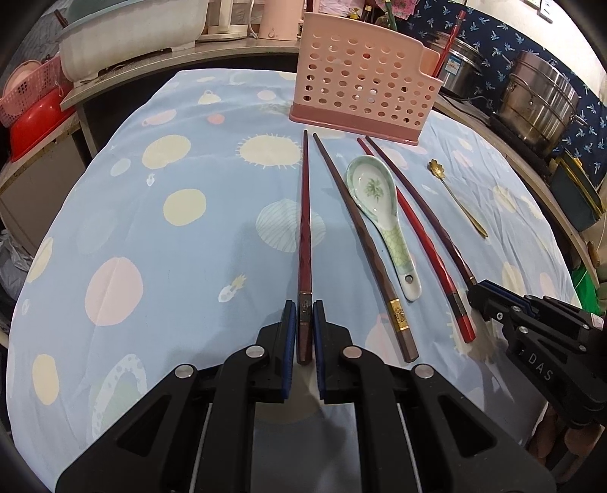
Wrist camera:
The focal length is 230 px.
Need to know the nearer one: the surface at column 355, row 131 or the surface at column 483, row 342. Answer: The surface at column 483, row 342.
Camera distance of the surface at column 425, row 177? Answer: 23.5 cm.
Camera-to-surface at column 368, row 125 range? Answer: 26.4 cm.
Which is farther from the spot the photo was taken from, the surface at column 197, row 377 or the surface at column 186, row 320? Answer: The surface at column 186, row 320.
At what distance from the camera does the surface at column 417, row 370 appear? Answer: 6.3 cm.
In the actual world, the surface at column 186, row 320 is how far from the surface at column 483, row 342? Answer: 20.3 cm.
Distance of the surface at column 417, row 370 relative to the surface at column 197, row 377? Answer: 7.3 cm.
